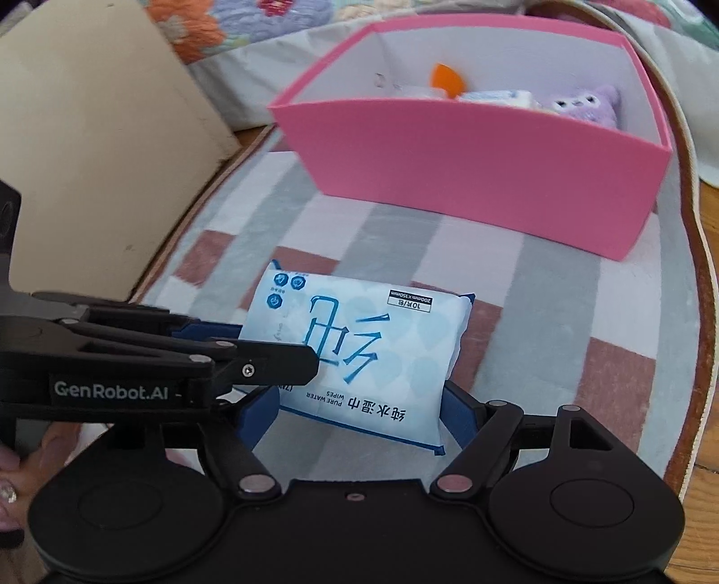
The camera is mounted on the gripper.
> Find the depth of the surface at (521, 253).
The depth of the surface at (521, 253) is 219 millimetres.
> Give the depth of the beige board at (90, 157) relative to the camera.
The beige board at (90, 157) sits 259 millimetres from the camera.
> Determine the additional camera distance of the surface at (370, 473) over the surface at (406, 426).
Measured from the camera, the surface at (370, 473) sits behind the surface at (406, 426) by 61 millimetres.
> How far from the camera would you say the pack at (360, 342) is?
The camera depth at the pack at (360, 342) is 142 millimetres.
